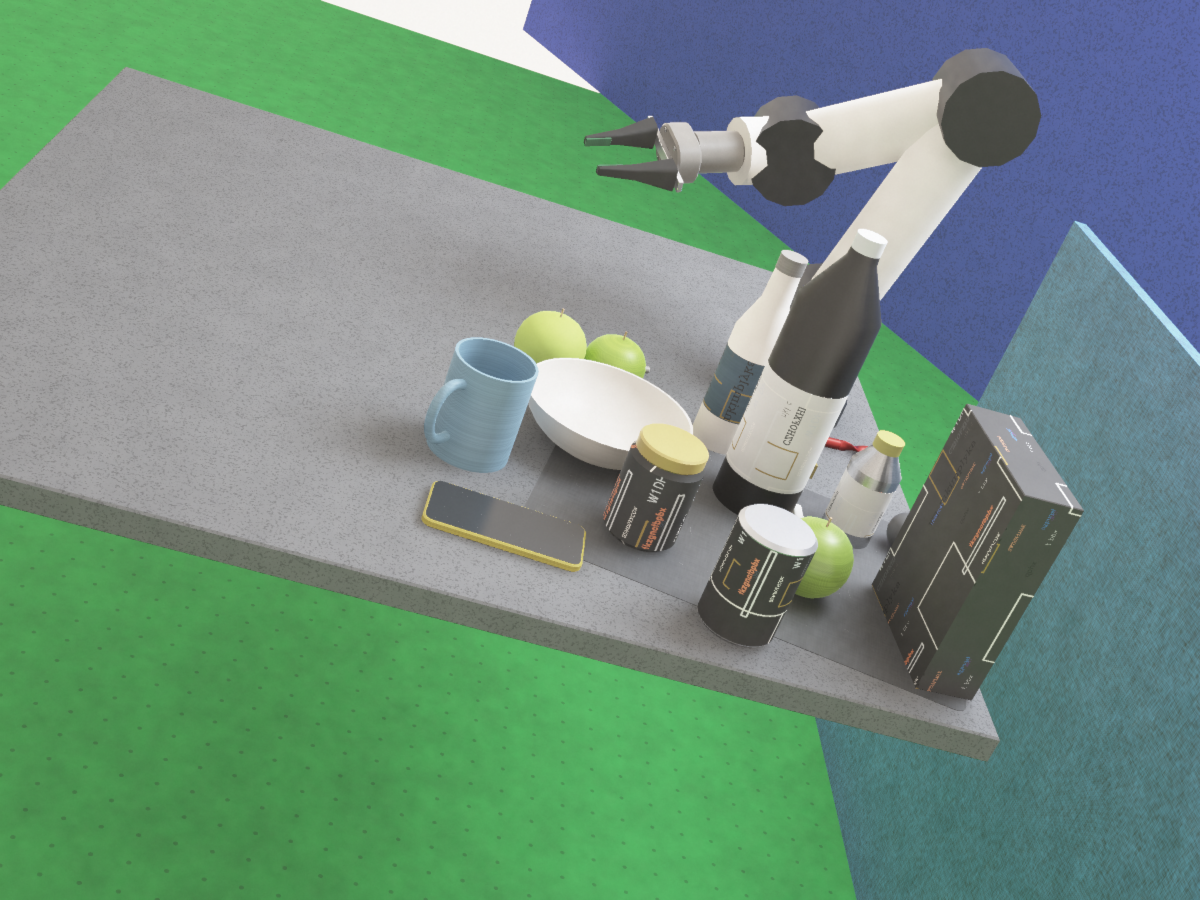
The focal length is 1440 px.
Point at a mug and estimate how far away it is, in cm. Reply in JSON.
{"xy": [480, 405], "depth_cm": 134.5}
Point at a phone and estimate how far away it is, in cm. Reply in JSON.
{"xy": [505, 526], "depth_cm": 130.1}
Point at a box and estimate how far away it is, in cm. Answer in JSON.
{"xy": [973, 551], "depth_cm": 127.2}
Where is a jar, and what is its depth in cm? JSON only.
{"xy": [656, 487], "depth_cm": 131.9}
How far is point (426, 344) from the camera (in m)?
1.578
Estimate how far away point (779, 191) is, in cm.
169.1
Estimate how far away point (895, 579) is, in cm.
140.2
